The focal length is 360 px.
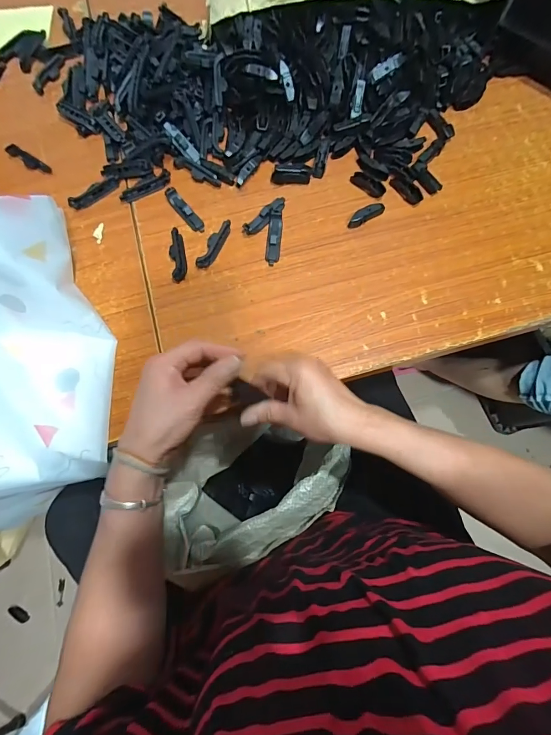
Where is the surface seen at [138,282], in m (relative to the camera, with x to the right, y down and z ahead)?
(-0.178, -0.111, 0.471)

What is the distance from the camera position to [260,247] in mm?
484

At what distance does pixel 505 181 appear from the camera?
0.506 m

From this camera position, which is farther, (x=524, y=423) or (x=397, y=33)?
(x=524, y=423)

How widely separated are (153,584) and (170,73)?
2.048 feet

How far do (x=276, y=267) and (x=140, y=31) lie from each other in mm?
387

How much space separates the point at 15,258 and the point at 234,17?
1.465 ft

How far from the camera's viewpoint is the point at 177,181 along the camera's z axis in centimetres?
50.8

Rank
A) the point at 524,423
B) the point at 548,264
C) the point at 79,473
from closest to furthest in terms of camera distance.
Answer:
the point at 79,473 → the point at 548,264 → the point at 524,423

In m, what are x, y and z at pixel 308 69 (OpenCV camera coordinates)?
(0.046, -0.417, 0.508)

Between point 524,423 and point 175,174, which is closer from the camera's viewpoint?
point 175,174

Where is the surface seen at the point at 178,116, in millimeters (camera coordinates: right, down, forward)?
(-130, -335, 484)

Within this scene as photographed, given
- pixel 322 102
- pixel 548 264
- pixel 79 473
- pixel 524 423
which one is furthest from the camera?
pixel 524 423

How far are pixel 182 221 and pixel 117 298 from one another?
13.8 cm

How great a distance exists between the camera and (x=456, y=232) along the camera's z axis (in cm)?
48.4

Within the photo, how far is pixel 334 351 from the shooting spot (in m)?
0.442

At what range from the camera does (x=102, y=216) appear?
498 mm

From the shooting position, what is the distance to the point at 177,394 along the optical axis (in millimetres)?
321

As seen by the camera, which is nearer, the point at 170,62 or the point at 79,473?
the point at 79,473

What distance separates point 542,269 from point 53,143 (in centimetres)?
70.5

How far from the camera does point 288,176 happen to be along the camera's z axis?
1.662ft

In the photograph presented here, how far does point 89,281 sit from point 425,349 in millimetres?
433

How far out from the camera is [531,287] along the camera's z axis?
0.459 metres
